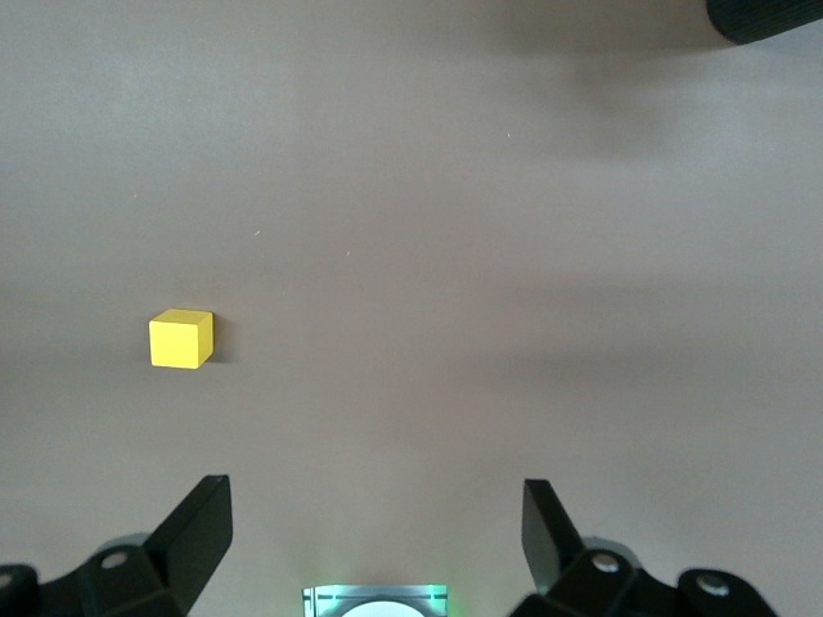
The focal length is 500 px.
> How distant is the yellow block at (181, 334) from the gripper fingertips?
about 41.7 centimeters
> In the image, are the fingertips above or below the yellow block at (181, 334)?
below
